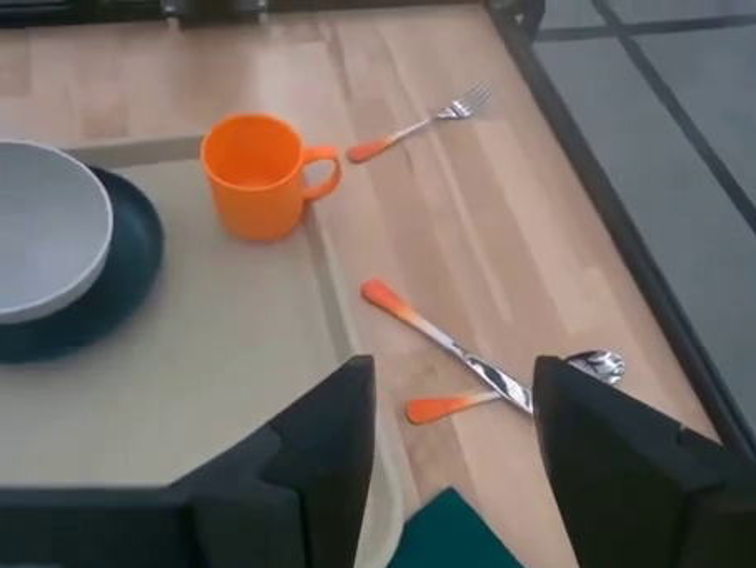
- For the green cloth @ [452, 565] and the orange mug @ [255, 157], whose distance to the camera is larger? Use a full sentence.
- Of the green cloth @ [452, 565] and the orange mug @ [255, 157], the camera is farther from the orange mug.
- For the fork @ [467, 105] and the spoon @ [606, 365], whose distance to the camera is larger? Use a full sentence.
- Of the fork @ [467, 105] and the spoon @ [606, 365], the camera is farther from the fork.
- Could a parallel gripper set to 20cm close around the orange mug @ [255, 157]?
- Yep.
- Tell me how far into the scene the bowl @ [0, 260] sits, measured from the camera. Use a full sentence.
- The camera is separated from the bowl @ [0, 260] by 0.447m.
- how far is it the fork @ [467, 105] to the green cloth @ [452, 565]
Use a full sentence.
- The vector from the fork @ [467, 105] to the green cloth @ [452, 565] has a length of 0.512m.
